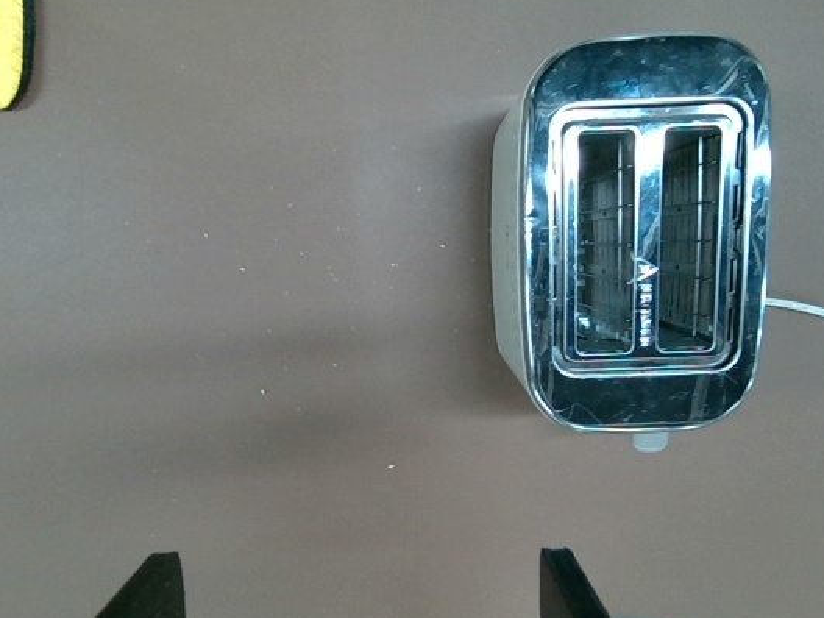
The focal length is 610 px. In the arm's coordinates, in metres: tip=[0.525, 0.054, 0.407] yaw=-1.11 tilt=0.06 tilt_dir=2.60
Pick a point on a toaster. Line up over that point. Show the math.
Toaster: pixel (640, 231)
Where the gripper would land: (407, 340)
Gap right in the image ≈ 0.150 m
Gap up in the image ≈ 0.093 m
Image right, in the arm's axes = (cos(yaw), sin(yaw)) = (cos(-1.11), sin(-1.11)) = (0.445, -0.896)
Image up, in the arm's axes = (-sin(yaw), cos(yaw)) = (0.896, 0.445)
Move = gap right × image right + gap up × image up = 0.150 × (0.445, -0.896) + 0.093 × (0.896, 0.445) = (0.150, -0.093) m
New position = tip + move = (0.525, 0.054) + (0.150, -0.093) = (0.675, -0.039) m
Length of the move = √(0.150² + (-0.093)²) = 0.176 m
Already lined up (within 0.02 m)? 0.176 ≥ 0.02, so no
